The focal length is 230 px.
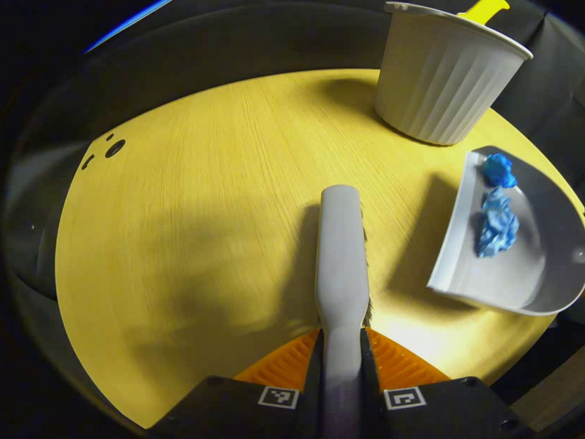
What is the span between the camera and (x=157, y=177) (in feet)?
0.79

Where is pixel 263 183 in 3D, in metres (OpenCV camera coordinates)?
(-0.030, -0.041, 0.230)

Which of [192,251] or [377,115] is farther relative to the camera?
[377,115]

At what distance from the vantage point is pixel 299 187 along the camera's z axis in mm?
225

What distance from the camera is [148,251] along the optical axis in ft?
0.66

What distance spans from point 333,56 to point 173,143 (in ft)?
1.13

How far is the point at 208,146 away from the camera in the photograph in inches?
10.21

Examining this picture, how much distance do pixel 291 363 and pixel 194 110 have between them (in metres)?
0.39

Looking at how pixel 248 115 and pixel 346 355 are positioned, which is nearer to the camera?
pixel 346 355

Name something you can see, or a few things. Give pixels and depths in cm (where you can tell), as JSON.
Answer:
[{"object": "paper", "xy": [497, 214]}, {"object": "bin", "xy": [447, 76]}, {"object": "grey broom", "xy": [341, 250]}, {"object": "round wooden table", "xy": [195, 218], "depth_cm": 21.5}, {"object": "raised dustpan", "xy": [515, 246]}]

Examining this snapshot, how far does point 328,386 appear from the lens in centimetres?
7.3

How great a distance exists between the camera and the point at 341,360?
8.3 centimetres

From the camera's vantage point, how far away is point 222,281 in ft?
0.60

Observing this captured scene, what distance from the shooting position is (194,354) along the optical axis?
0.507 feet

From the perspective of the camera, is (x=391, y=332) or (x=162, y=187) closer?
(x=391, y=332)

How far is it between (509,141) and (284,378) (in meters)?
0.55

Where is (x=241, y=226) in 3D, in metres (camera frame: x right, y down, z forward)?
(-0.048, 0.007, 0.209)

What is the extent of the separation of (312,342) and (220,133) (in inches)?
11.05
